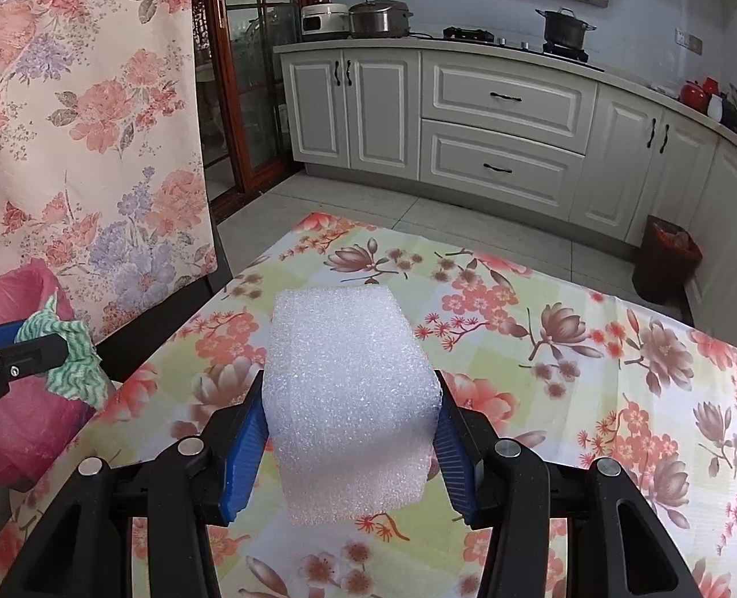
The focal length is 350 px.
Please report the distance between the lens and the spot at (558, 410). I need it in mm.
226 millimetres.
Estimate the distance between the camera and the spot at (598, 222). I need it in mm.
1282 millimetres.
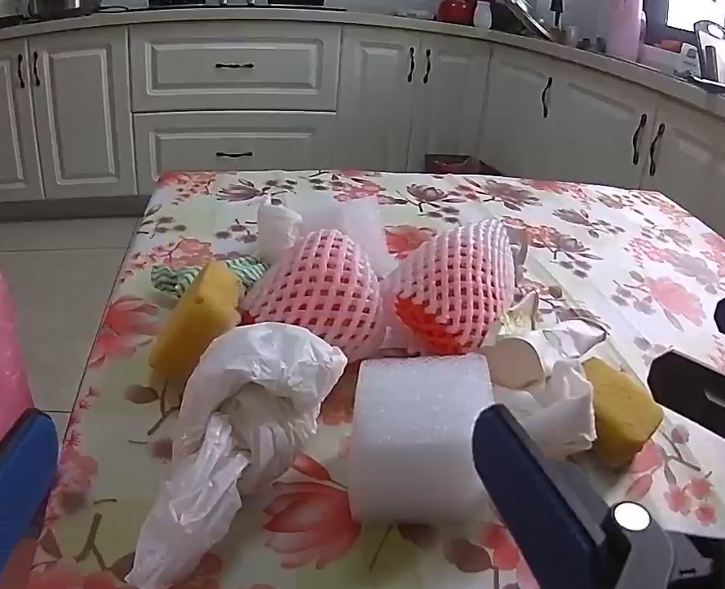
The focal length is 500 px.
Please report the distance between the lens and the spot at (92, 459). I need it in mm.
226 millimetres.
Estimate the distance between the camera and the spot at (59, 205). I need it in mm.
1647 millimetres.
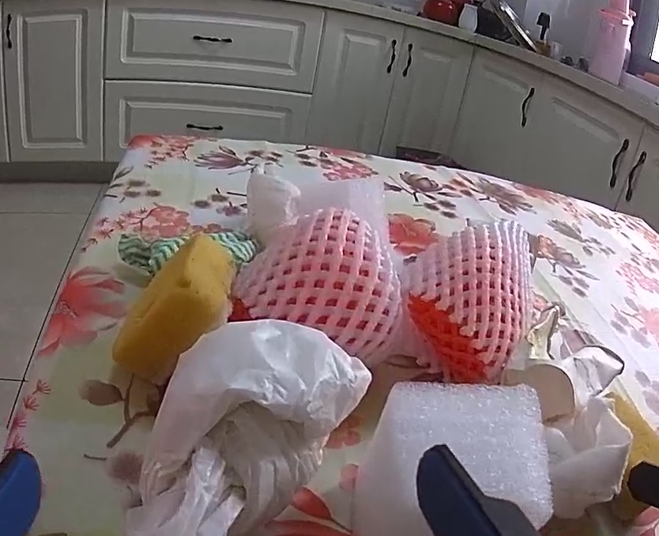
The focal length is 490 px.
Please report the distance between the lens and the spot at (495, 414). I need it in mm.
161 millimetres.
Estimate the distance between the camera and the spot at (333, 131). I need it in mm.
1763 millimetres.
